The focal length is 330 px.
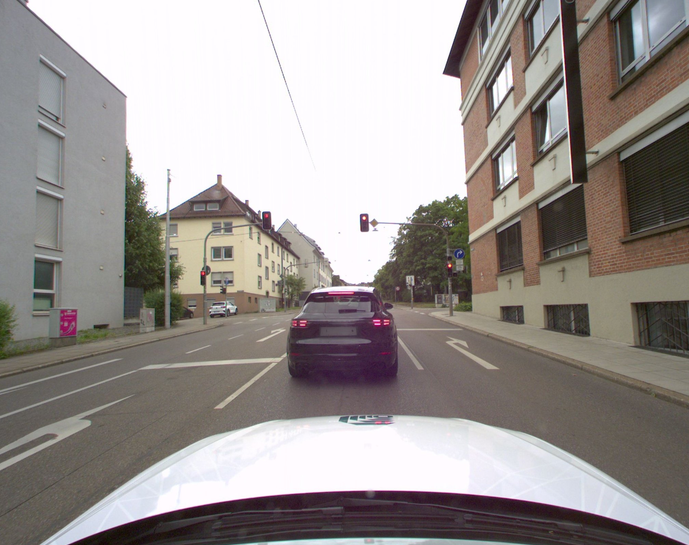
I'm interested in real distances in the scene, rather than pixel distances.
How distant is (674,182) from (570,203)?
3.54 meters

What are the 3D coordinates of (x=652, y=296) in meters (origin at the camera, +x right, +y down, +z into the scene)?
(6.89, 0.54, 7.03)

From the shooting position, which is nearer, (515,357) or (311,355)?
(311,355)

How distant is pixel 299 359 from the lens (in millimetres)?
5405

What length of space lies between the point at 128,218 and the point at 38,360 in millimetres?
13232

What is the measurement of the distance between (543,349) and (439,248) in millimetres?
36304

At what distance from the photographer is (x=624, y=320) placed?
25.5 feet

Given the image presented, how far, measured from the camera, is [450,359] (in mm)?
7323

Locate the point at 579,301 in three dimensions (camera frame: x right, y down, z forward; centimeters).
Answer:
(705, 88, 950)

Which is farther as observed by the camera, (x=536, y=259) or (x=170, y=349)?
(x=536, y=259)

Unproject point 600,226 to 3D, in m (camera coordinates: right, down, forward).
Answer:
(6.92, -1.23, 8.68)

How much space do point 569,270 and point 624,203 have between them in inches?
103

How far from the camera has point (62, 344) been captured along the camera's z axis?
11558mm

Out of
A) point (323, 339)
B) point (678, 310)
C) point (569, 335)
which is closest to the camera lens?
point (323, 339)

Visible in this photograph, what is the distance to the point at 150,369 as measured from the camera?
749cm

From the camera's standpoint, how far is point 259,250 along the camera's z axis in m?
44.4

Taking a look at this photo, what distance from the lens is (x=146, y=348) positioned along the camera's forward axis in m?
11.7

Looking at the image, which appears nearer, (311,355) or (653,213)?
(311,355)

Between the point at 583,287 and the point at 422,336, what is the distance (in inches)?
196

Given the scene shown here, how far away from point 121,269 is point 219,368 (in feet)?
48.6

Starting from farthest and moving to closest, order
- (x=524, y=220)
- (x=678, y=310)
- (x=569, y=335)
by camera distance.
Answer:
(x=524, y=220), (x=569, y=335), (x=678, y=310)

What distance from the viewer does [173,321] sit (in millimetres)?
18943

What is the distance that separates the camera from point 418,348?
8.89m
